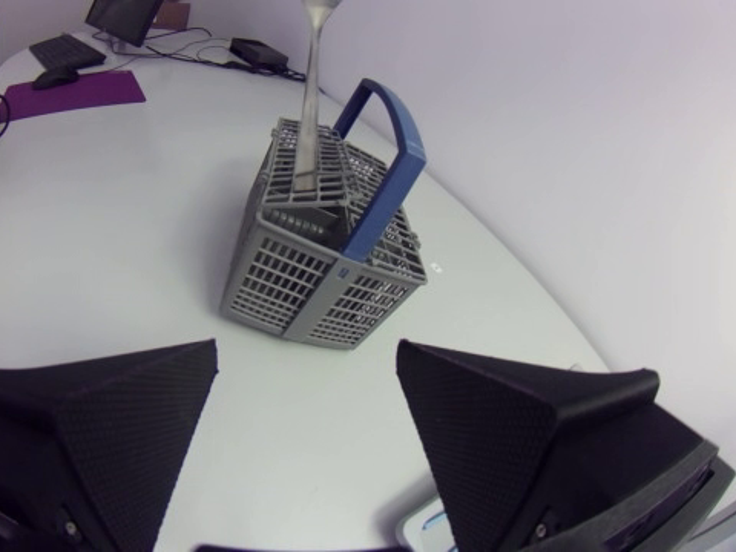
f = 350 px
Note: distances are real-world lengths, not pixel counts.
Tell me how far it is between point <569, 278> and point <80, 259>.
81.4 centimeters.

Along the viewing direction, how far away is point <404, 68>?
77.2 centimeters.

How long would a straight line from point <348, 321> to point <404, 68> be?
73.9 centimeters.

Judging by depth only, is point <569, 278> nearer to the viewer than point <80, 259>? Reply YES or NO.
NO.

